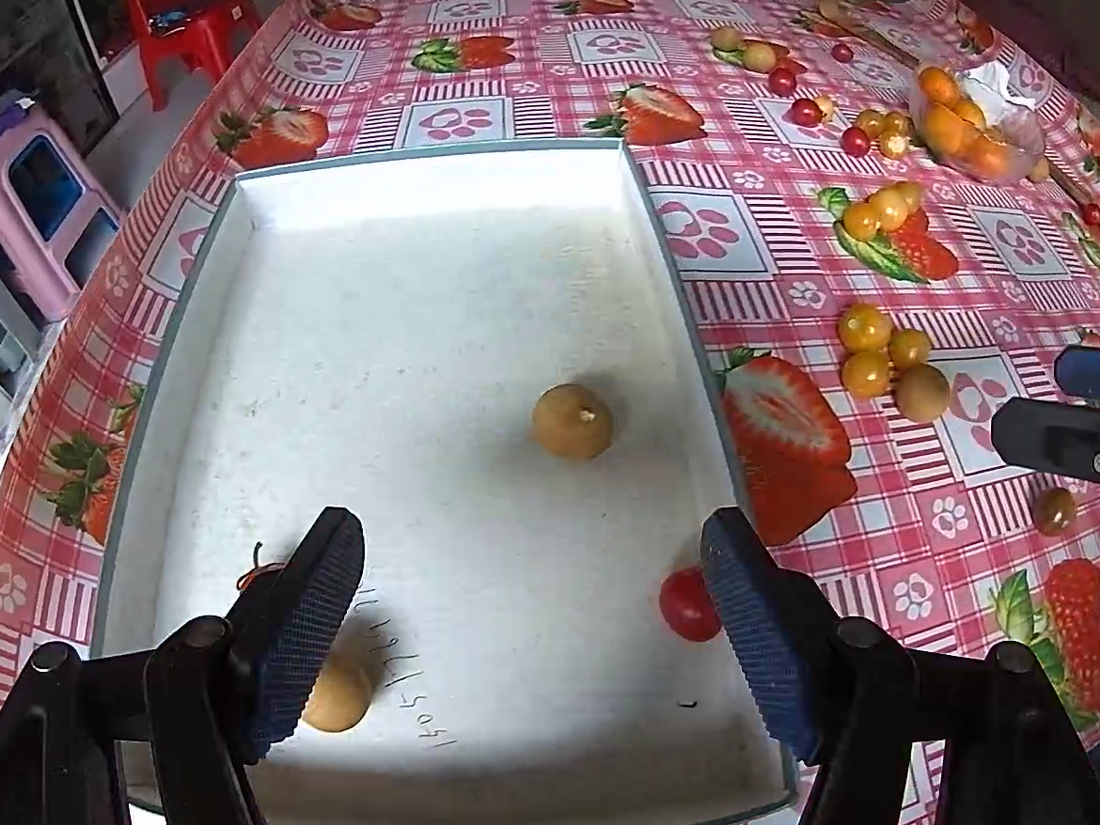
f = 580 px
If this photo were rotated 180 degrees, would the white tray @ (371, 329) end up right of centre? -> yes
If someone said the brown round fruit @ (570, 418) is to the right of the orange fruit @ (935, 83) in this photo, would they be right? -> no
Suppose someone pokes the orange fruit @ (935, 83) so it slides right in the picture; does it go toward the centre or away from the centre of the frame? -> away from the centre
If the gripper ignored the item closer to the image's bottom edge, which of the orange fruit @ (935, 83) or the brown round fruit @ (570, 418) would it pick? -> the orange fruit
